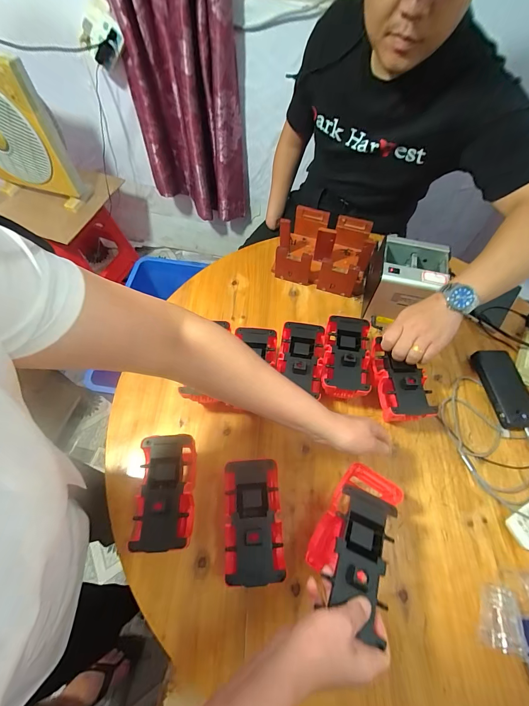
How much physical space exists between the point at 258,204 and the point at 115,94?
672 millimetres

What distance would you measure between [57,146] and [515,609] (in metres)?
1.59

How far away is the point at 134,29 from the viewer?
94.5 cm

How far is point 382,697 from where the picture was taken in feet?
1.33

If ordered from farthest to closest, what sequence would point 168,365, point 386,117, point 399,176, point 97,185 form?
point 97,185 > point 399,176 > point 386,117 > point 168,365

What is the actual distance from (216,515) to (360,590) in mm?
255

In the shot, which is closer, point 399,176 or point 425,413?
point 425,413

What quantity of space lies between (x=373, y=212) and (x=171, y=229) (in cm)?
122.3

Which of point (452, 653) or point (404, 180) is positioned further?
point (404, 180)

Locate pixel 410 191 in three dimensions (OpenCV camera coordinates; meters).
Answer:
(0.354, -0.390, 0.751)

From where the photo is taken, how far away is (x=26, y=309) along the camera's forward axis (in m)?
0.20

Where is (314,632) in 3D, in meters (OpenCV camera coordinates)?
(0.044, 0.247, 0.274)

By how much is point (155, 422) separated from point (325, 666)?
1.418 feet

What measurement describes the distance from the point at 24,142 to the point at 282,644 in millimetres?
1459

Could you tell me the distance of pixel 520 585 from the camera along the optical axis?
17.63 inches

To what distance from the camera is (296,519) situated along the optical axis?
499mm

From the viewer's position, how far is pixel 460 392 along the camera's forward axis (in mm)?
612

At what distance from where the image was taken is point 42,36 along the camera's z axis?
1.04 meters

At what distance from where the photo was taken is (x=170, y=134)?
1230mm

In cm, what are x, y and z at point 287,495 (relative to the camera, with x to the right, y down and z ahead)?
(3.8, 23.7, 51.7)

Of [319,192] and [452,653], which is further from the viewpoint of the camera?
[319,192]

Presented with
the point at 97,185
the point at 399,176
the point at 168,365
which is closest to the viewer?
the point at 168,365

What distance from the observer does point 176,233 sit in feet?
5.67
